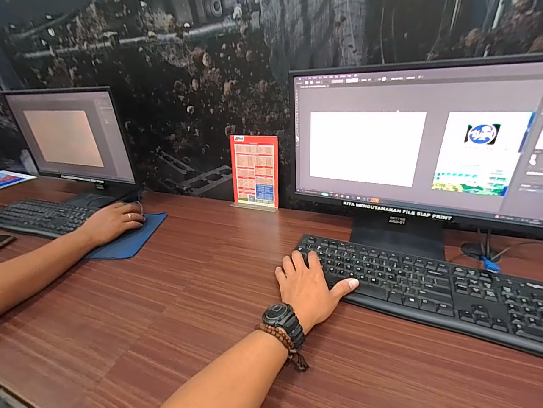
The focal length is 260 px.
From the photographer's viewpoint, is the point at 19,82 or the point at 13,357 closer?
the point at 13,357

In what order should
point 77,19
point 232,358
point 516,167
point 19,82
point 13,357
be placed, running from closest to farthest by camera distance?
point 232,358 < point 13,357 < point 516,167 < point 77,19 < point 19,82

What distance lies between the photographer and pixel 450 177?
1.607ft

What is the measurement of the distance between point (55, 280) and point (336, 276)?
58.9cm

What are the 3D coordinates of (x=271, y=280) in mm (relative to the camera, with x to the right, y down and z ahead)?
(0, 153, 515)

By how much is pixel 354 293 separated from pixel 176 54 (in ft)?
2.48

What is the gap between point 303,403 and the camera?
0.32 meters

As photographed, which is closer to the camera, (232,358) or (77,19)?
(232,358)

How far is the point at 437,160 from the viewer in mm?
487

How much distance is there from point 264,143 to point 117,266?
0.48 m

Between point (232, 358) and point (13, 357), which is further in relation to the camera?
point (13, 357)

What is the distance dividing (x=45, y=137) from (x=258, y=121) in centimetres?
76.2

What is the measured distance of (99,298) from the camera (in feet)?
1.63

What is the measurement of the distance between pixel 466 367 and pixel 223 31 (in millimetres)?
809

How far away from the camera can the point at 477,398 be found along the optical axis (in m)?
0.31

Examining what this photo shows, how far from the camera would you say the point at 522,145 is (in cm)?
42.4

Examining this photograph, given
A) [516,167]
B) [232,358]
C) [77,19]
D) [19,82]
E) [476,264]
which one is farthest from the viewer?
[19,82]

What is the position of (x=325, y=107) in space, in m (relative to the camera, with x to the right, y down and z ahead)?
(0.114, -0.201, 0.537)

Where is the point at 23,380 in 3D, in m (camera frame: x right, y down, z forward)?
(-0.356, 0.253, 0.368)

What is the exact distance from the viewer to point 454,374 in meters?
0.33

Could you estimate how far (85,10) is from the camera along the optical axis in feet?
2.51

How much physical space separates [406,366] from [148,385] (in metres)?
0.35

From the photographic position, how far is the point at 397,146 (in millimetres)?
513
